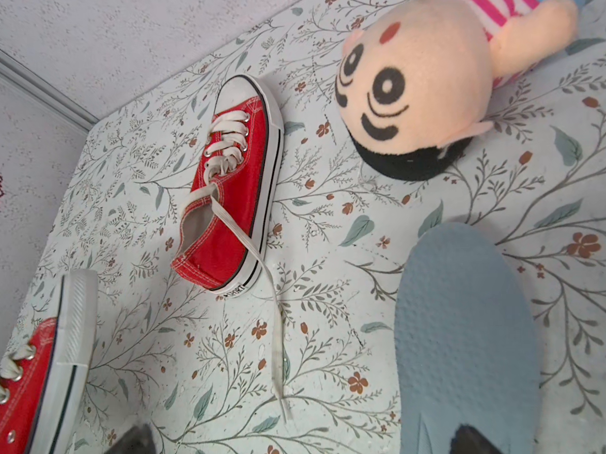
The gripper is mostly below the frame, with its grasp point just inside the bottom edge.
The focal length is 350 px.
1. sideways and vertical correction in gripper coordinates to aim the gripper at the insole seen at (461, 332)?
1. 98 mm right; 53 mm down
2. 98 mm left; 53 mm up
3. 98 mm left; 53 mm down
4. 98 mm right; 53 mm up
1. 98 mm right; 53 mm down
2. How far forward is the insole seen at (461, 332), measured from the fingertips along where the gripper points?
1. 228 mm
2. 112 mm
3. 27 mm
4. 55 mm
2. 112 mm
